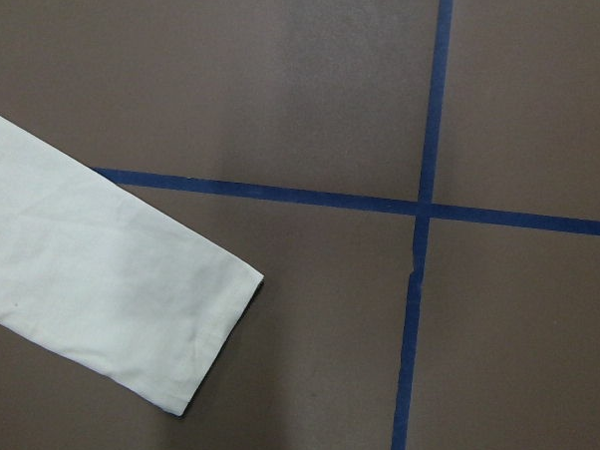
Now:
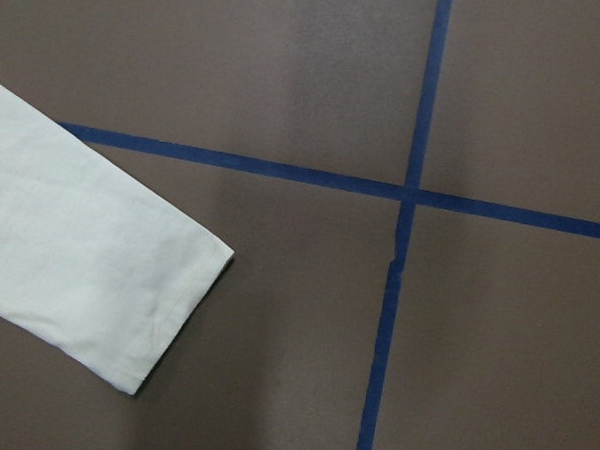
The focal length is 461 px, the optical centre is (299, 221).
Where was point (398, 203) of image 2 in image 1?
[413, 218]
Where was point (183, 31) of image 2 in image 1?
[200, 73]
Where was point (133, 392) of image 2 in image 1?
[180, 413]
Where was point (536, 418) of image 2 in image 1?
[560, 411]
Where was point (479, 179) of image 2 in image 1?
[489, 189]
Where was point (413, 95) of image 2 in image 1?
[419, 115]
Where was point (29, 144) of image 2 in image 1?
[66, 190]
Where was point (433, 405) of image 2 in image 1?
[460, 406]
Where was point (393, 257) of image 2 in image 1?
[412, 270]
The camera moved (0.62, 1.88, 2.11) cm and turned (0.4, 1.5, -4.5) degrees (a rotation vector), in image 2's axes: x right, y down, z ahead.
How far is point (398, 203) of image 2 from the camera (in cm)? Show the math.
Match in image 1: (413, 218)
Lens distortion: small
With the camera's turn undone = (413, 218) rotated by (-0.4, -1.5, 4.5) degrees = (400, 230)
Shift in y = 230 − 203 = 27 px
Pixels from centre = 230 − 221 = 9 px
Depth = (focal length × move down − pixels from centre × move ahead) ÷ shift = (461 × 1.88 − 9 × 2.11) ÷ 27 = (866.68 − 18.99) ÷ 27 = 847.69 ÷ 27 = 31.4 cm
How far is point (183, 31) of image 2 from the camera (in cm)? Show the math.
Match in image 1: (200, 73)
Lens distortion: small
With the camera's turn undone = (200, 73) rotated by (-0.4, -1.5, 4.5) degrees = (199, 68)
Shift in y = 68 − 31 = 37 px
Pixels from centre = 68 − 221 = -153 px
Depth = (focal length × move down − pixels from centre × move ahead) ÷ shift = (461 × 1.88 − (-153) × 2.11) ÷ 37 = (866.68 − (-322.83)) ÷ 37 = 1189.51 ÷ 37 = 32.1 cm
